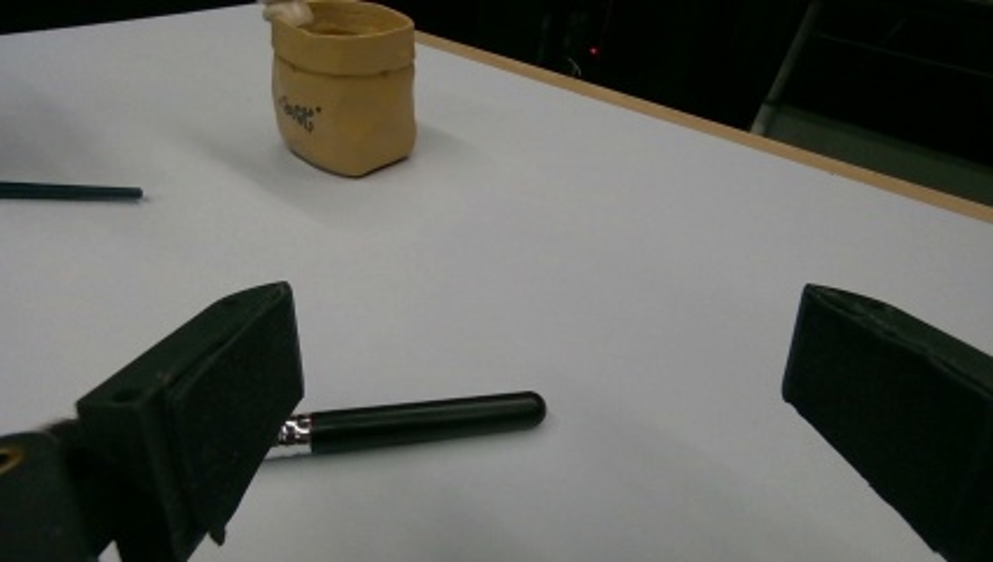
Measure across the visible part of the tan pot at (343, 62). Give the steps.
Actual size ~ 7.5 cm
Edges: (272, 88), (411, 88)
Size in pixels = 411 - 272 = 139 px
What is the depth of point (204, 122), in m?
0.327
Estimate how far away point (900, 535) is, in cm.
15.3
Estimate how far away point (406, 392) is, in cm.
17.8
